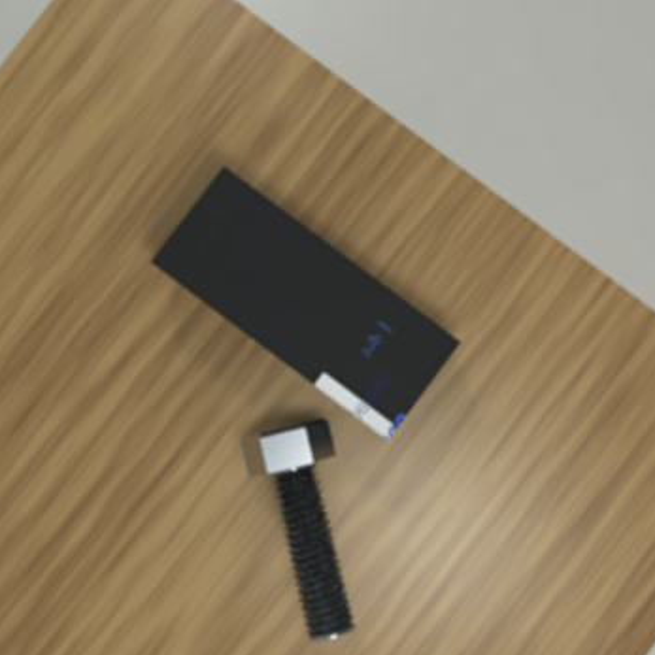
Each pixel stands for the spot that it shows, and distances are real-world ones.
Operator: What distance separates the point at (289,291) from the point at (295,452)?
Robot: 63 mm
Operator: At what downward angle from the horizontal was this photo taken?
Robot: 86°
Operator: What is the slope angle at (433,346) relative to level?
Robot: 0°
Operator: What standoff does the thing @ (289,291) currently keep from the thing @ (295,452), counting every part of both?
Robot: 9 mm
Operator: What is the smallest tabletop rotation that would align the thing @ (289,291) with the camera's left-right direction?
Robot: 37°
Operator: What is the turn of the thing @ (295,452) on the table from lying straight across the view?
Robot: 77°
